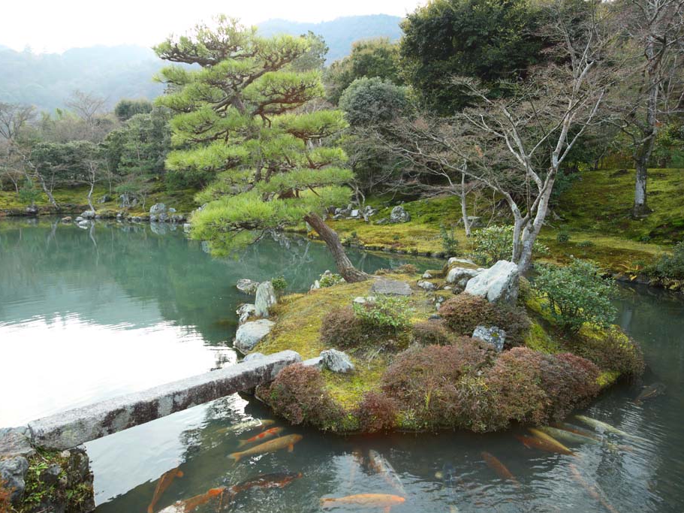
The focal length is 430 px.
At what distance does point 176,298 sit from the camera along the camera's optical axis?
17414 millimetres

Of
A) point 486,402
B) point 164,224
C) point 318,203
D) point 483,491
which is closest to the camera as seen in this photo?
point 483,491

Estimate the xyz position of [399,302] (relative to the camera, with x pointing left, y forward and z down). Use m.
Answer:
(-1.39, 10.35, 1.11)

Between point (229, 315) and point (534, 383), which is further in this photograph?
point (229, 315)

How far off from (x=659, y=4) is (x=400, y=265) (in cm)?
1621

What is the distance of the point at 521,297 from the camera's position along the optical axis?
36.8ft

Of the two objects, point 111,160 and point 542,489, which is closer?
point 542,489

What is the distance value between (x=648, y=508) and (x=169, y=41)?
13.7m

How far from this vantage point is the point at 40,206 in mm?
50924

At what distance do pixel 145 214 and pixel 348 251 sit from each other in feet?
103

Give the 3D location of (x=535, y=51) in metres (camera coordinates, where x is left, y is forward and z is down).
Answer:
(-11.48, 25.53, -12.16)

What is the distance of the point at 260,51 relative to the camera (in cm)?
1208

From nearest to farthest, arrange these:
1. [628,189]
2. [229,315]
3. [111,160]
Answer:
1. [229,315]
2. [628,189]
3. [111,160]

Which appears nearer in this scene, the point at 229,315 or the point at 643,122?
the point at 229,315

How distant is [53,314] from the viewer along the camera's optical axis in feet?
49.8

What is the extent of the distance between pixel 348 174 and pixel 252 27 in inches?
192

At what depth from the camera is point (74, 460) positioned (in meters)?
5.44

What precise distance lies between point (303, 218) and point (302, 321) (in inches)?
164

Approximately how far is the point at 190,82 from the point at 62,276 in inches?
608

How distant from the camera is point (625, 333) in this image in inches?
469

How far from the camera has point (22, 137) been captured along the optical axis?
56.1 m

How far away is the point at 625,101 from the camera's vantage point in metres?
20.9

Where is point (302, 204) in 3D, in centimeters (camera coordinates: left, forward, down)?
(117, 1240, -151)
